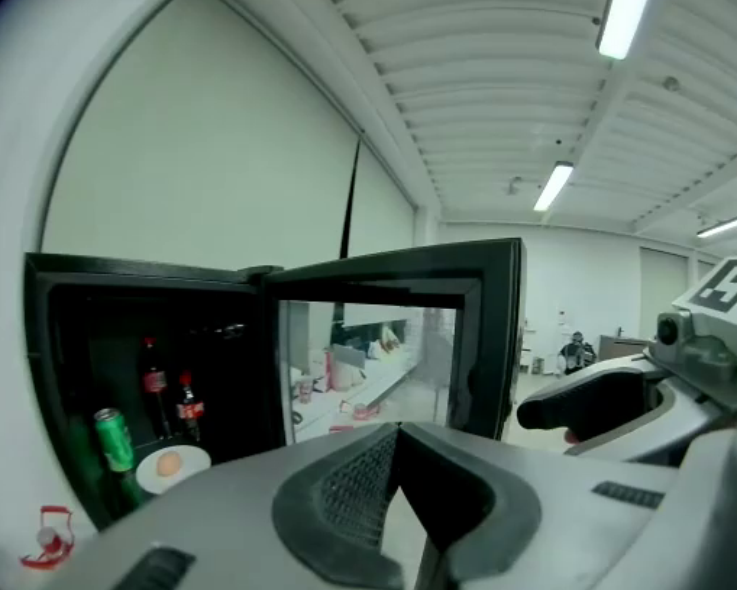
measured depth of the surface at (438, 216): 159.7in
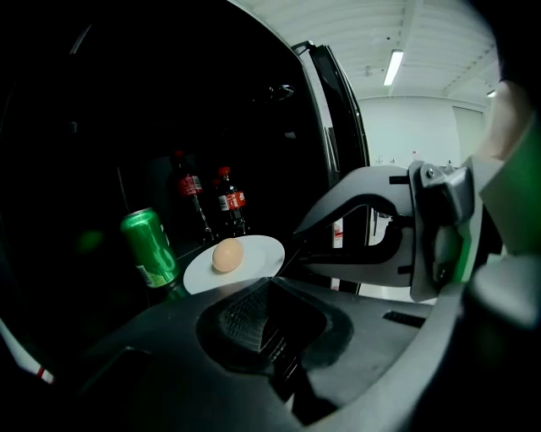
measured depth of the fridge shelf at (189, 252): 10.6in
